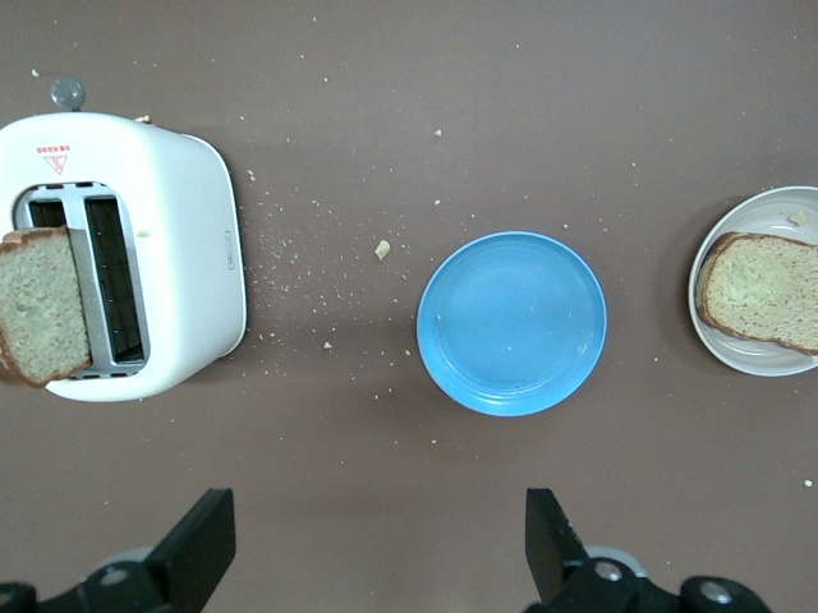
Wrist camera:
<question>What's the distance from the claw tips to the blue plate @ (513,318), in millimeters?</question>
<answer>390 millimeters</answer>
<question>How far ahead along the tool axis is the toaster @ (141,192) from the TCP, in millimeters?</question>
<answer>206 millimeters</answer>
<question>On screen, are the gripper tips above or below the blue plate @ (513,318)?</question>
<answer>below</answer>
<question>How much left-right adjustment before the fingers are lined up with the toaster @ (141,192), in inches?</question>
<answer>left: 7.4 inches</answer>
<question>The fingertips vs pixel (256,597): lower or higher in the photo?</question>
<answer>higher</answer>
